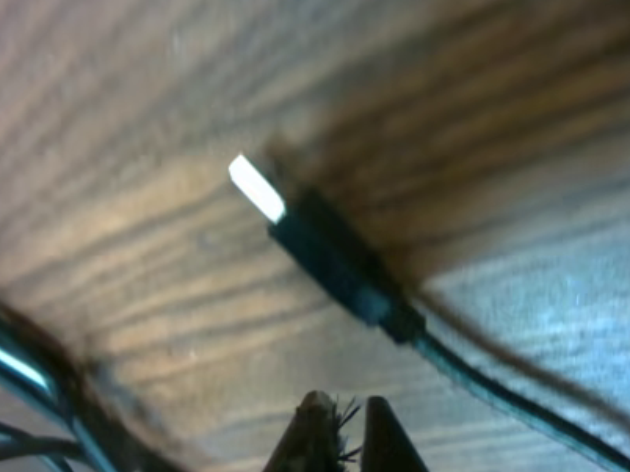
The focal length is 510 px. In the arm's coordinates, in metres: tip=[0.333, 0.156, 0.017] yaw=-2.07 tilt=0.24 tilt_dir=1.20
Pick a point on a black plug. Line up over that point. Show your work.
Black plug: pixel (329, 261)
Going straight down, the gripper lands at: (383, 339)
Error right in the picture ~ -0.010 m
Error up in the picture ~ 0.022 m
Picture right, in the arm's axes = (cos(yaw), sin(yaw)) = (cos(-2.07), sin(-2.07)) = (-0.479, -0.878)
Picture up, in the arm's axes = (-sin(yaw), cos(yaw)) = (0.878, -0.479)
Move = error right * picture right + error up * picture up = -0.010 * (-0.479, -0.878) + 0.022 * (0.878, -0.479) = (0.024, -0.002) m
Goal = tip + move = (0.333, 0.156) + (0.024, -0.002) = (0.357, 0.154) m
Distance to move = sqrt(0.024**2 + (-0.002)**2) = 0.024 m
Lined up to begin with (within 0.02 m)? 0.024 >= 0.02, so no
